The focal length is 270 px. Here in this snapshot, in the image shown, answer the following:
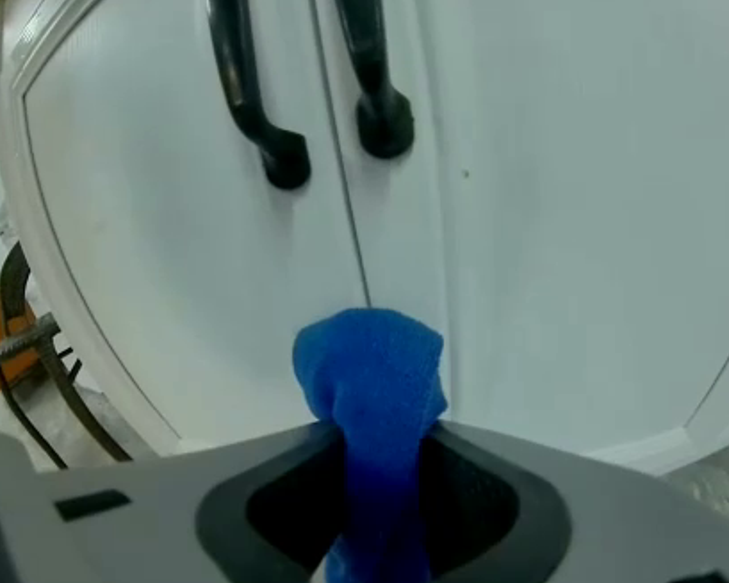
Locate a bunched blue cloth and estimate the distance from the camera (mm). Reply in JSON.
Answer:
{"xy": [373, 373], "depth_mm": 93}

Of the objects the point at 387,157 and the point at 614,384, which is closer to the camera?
the point at 387,157

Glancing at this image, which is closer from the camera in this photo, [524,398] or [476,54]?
[476,54]

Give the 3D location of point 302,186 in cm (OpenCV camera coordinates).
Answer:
(-2.4, -4.0, 9.8)

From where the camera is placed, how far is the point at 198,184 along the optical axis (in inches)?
4.27

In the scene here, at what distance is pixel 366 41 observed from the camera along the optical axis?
54 millimetres

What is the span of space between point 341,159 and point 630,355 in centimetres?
17.8

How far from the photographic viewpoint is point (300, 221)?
0.352ft

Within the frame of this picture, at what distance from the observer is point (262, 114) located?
0.071 metres

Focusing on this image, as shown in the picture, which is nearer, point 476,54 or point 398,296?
point 476,54

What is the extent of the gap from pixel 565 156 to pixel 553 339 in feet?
0.276

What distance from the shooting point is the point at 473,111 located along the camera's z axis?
2.97 inches

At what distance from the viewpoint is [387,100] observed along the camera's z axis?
6.8cm

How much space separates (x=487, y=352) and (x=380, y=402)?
0.214 ft

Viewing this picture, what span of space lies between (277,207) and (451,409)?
141 millimetres

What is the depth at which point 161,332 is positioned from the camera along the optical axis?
16.7 centimetres

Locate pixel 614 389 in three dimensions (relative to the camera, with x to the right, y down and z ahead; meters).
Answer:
(0.152, 0.062, 0.121)

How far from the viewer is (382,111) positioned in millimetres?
71

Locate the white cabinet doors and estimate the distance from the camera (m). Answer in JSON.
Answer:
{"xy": [581, 161], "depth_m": 0.074}
